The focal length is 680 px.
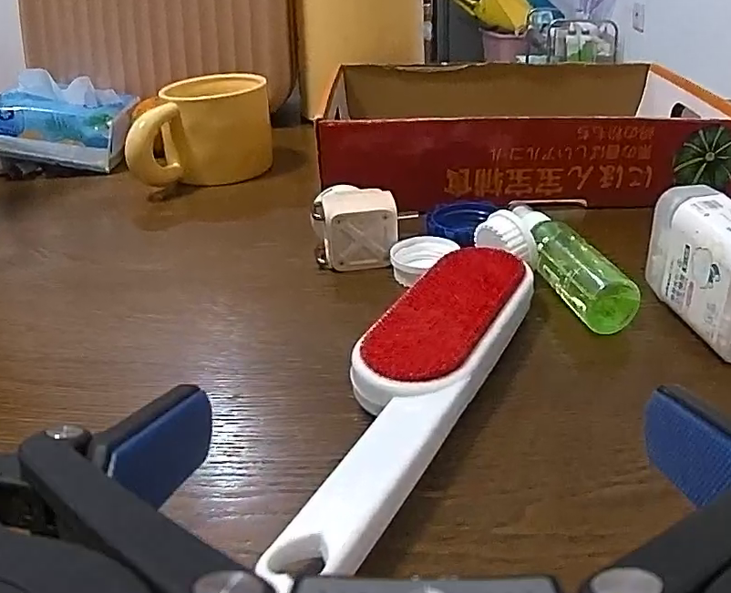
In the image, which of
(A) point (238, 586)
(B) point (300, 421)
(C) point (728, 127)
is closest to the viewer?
(A) point (238, 586)

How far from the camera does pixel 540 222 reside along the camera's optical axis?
0.394m

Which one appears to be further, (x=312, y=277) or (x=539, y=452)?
(x=312, y=277)

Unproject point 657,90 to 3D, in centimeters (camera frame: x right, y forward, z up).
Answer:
(29.0, 61.4, 20.3)

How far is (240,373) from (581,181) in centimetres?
28.4

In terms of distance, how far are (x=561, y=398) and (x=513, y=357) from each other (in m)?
0.039

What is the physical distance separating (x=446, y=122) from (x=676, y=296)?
0.197m

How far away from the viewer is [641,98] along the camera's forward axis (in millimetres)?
651

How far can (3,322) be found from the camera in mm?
375

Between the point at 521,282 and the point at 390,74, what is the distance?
1.254 ft

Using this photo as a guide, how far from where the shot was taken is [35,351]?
13.68 inches

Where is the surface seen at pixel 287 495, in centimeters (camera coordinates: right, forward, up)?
(-3.1, 25.6, -7.7)

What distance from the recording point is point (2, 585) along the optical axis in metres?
0.059

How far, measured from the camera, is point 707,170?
0.460 metres

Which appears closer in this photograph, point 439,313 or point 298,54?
point 439,313

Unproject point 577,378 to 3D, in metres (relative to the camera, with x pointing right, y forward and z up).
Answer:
(0.099, 0.308, -0.040)

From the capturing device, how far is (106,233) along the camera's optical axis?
1.587ft

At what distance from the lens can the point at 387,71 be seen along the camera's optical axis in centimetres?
65.0

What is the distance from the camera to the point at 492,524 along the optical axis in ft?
0.774

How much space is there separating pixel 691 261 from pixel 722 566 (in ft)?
0.935

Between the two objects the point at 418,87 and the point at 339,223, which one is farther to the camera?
the point at 418,87

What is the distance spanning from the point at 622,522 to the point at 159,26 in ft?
2.079

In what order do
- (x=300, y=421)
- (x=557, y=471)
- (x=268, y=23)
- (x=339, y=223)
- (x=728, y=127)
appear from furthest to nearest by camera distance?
1. (x=268, y=23)
2. (x=728, y=127)
3. (x=339, y=223)
4. (x=300, y=421)
5. (x=557, y=471)
